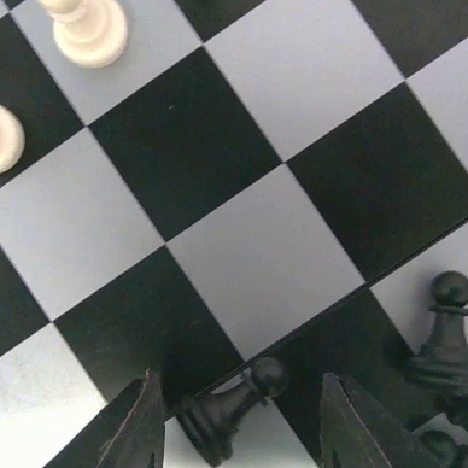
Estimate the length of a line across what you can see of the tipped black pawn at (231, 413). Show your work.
Physical size ≈ 2.4 cm
Edge pixels: (191, 439), (287, 377)
Apparent size = √((287 − 191)² + (439 − 377)²) = 114 px
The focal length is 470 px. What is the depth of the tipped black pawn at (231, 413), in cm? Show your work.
Depth = focal length × physical size / apparent size = 470 × 2.4 / 114 = 9.9 cm
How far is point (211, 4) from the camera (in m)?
0.103
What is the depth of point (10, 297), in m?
0.107
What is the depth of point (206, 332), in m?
0.105
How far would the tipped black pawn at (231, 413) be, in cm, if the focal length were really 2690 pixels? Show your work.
Depth = focal length × physical size / apparent size = 2690 × 2.4 / 114 = 56.6 cm
